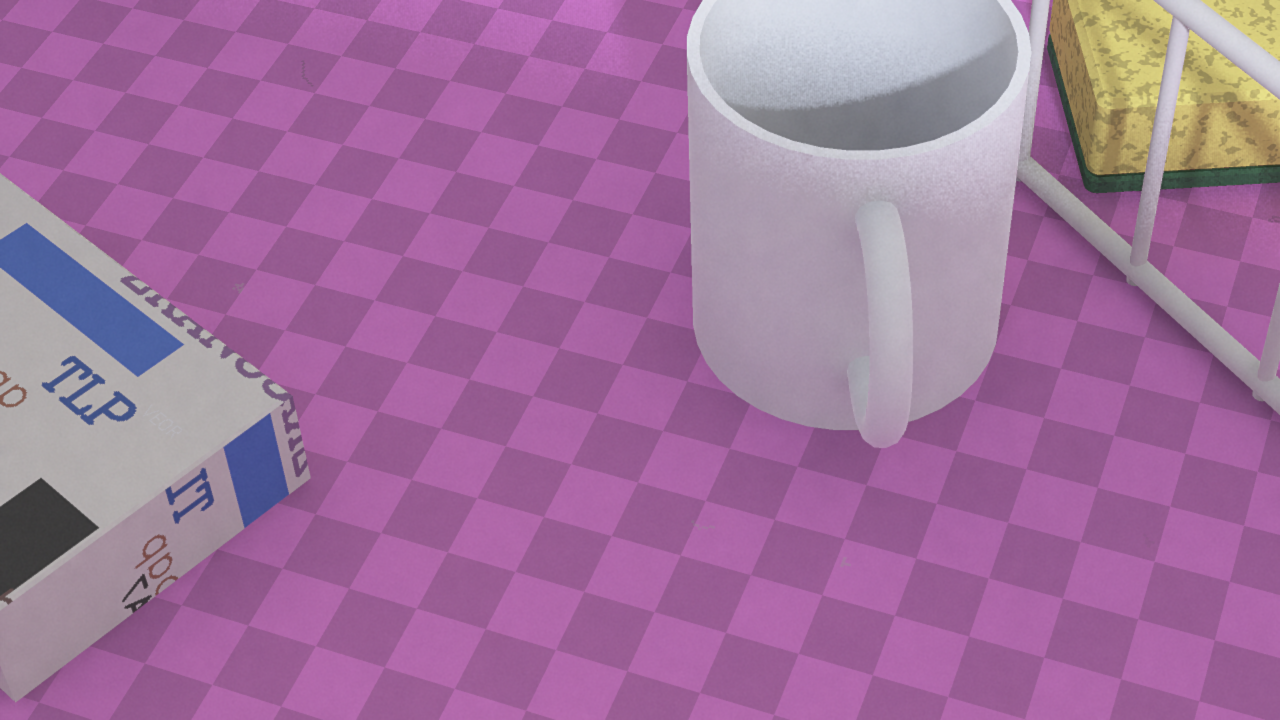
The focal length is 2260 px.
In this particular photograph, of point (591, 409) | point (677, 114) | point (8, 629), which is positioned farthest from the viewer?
point (677, 114)

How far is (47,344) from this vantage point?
55.3cm

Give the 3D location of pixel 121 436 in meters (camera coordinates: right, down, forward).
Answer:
(-0.122, 0.018, 0.532)

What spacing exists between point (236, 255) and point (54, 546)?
131 mm

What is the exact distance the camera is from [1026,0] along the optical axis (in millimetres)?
682

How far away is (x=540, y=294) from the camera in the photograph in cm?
60.5

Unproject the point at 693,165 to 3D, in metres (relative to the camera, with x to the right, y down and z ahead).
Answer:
(0.013, -0.047, 0.544)

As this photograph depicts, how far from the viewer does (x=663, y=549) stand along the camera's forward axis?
545mm

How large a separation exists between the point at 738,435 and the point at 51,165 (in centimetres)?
22.1

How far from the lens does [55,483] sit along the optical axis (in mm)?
523

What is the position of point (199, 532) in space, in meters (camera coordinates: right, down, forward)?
(-0.105, 0.041, 0.540)

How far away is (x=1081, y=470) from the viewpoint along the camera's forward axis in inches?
21.93

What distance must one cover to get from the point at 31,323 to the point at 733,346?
6.86 inches

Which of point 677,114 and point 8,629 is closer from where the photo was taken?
point 8,629

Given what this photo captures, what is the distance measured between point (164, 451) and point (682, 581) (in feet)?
0.413

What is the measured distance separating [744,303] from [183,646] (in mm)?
157

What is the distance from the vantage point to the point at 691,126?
537mm

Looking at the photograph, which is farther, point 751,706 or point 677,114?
point 677,114

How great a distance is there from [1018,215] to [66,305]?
0.255 m

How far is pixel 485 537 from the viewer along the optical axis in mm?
549

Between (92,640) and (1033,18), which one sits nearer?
(92,640)

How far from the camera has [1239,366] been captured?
0.570m

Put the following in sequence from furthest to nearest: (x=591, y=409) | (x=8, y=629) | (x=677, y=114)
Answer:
(x=677, y=114) → (x=591, y=409) → (x=8, y=629)
